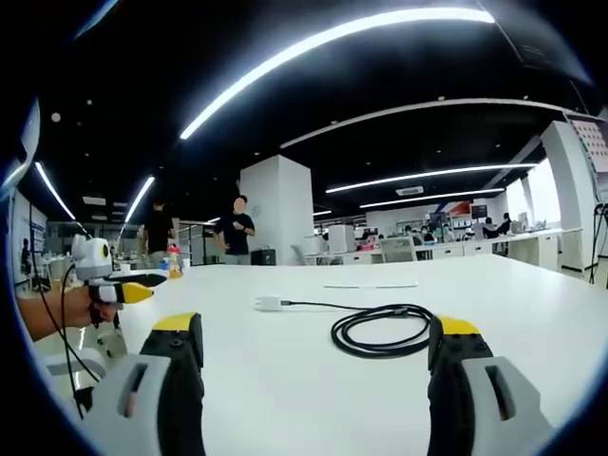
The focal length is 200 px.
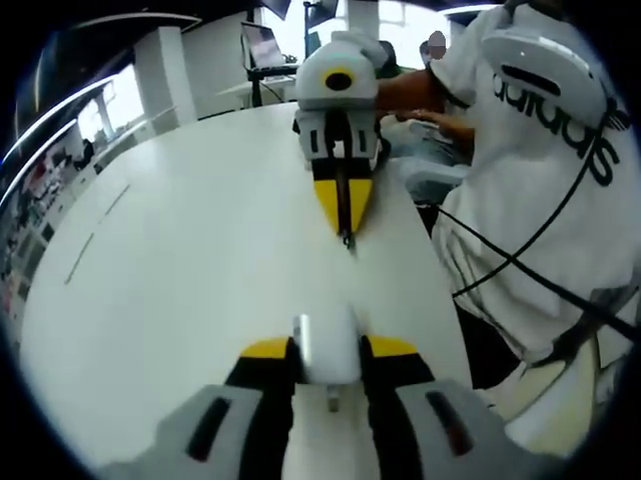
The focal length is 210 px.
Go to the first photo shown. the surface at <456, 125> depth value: 2.55 meters.
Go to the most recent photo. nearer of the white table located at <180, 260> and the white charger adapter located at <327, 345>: The white charger adapter.
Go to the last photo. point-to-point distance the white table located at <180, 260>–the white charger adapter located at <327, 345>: 0.18 meters.
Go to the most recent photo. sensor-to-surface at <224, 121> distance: 0.55 meters.
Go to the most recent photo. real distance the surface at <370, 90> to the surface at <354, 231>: 0.14 meters.
